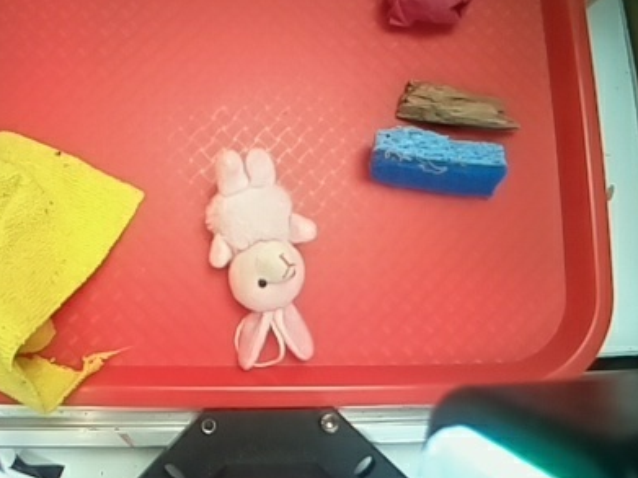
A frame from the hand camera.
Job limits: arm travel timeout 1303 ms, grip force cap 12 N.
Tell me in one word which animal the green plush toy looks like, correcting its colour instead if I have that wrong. Pink
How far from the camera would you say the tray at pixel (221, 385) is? 26.2 centimeters
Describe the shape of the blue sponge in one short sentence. It is a rectangular block.
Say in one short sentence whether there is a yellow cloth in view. Yes, a yellow cloth is in view.
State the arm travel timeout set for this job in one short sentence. The arm travel timeout is 1303 ms.
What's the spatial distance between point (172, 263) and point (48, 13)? 15.5 centimeters
